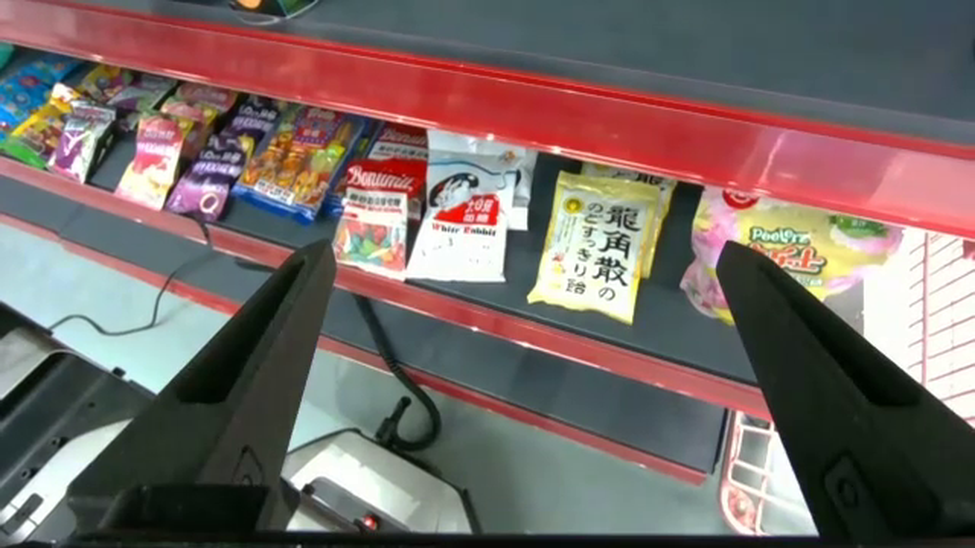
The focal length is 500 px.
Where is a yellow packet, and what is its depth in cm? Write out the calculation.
Pixel: (604, 207)
Edges: (579, 310), (613, 180)
Apparent span = √((613 − 579)² + (310 − 180)²) = 134 px
True span ≈ 18.2 cm
Depth = focal length × true span / apparent span = 500 × 18.2 / 134 = 67.9 cm
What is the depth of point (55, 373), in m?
0.407
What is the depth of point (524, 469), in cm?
106.4
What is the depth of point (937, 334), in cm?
42.7
